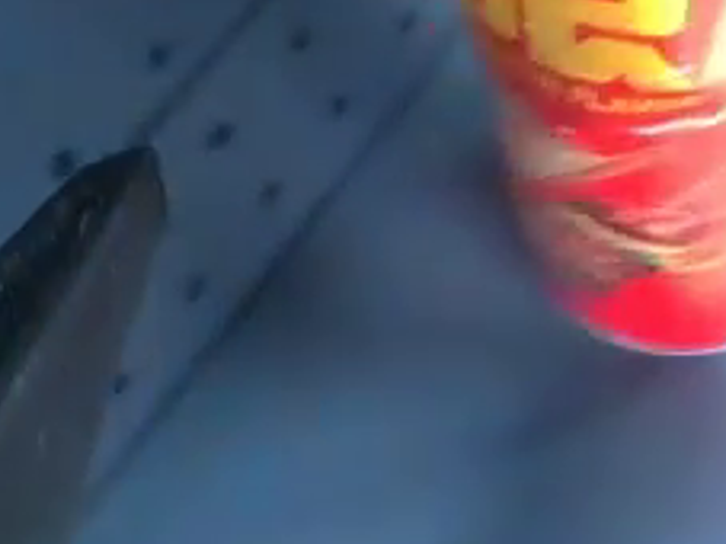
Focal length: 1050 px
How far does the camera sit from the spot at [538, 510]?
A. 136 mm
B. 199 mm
B
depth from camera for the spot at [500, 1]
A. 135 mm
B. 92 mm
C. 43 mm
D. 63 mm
A
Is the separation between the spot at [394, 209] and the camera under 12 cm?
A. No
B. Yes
A
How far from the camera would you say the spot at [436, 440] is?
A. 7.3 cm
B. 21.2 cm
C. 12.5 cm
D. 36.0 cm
B
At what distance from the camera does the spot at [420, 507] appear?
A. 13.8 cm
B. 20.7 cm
B
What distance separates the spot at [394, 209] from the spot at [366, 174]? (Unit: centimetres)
1.2 cm.
